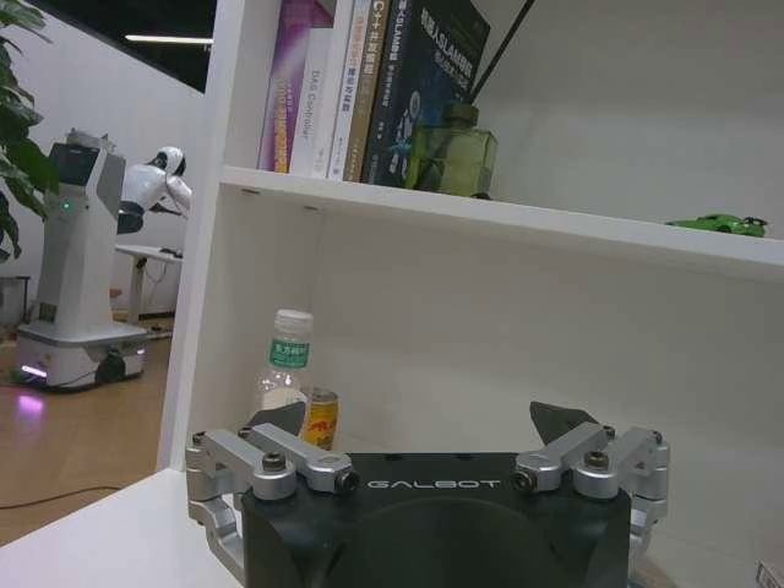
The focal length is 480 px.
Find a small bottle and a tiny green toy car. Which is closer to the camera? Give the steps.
Small bottle: at (453, 153), depth ≈ 53.3 cm
Tiny green toy car: at (730, 223), depth ≈ 39.9 cm
Compare the depths: 39.9 < 53.3
Closer: tiny green toy car
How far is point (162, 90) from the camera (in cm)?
401.2
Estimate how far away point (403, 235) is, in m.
0.688
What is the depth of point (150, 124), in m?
3.963
